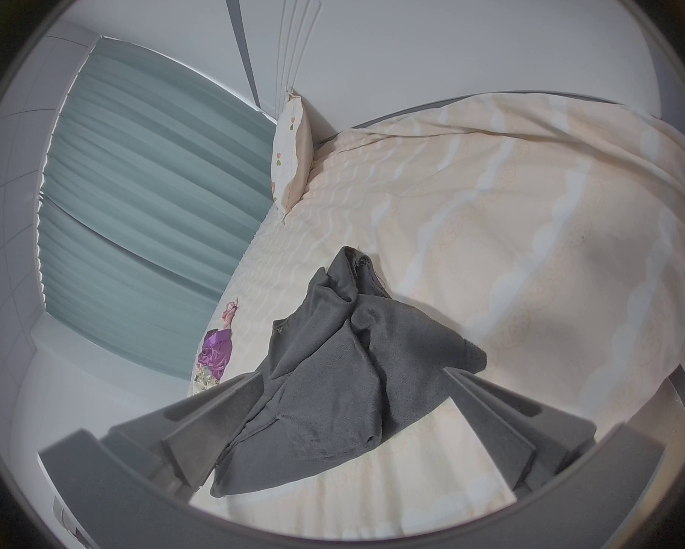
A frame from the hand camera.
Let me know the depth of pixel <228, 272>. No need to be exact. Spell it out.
one hundred sixty-seven centimetres

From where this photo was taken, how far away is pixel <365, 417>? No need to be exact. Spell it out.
twelve centimetres

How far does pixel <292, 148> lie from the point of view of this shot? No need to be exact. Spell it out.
fifty-five centimetres

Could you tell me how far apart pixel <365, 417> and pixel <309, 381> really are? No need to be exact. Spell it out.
nine centimetres

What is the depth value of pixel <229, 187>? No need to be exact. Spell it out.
one hundred thirty-five centimetres

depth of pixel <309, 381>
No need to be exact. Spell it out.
nineteen centimetres

